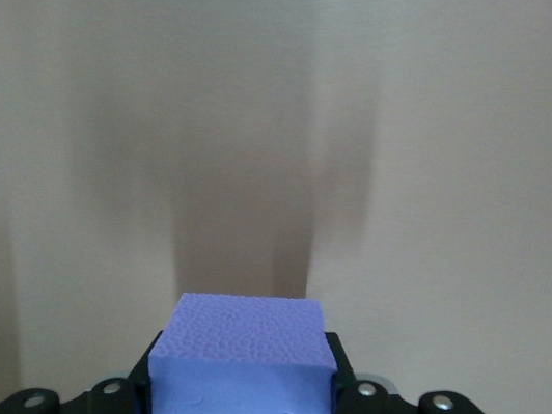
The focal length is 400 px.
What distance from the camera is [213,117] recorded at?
19.2cm

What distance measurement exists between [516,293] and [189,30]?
0.675 ft

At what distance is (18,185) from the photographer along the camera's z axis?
7.80 inches

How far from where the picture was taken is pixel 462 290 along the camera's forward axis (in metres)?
0.203

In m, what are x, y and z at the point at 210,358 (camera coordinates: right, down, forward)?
(-0.020, 0.046, 0.121)

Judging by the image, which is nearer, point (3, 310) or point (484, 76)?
point (484, 76)

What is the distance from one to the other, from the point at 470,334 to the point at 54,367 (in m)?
0.222

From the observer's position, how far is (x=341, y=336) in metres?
0.209

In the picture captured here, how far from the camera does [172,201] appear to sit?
19.8 cm

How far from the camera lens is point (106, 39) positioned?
0.187 meters

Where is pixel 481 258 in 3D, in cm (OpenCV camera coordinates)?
(10.3, 2.6, 20.1)

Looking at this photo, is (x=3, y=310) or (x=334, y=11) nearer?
(x=334, y=11)

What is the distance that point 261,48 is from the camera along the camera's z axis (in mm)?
186

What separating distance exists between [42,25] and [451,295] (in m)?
0.238

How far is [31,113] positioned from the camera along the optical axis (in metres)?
0.193

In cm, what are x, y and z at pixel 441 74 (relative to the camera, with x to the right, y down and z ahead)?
(7.7, -6.2, 18.7)

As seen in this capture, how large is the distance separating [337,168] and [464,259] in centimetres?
7.9

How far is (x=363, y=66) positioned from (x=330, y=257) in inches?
3.64

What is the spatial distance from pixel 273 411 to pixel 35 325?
153 mm

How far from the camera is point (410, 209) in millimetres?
197
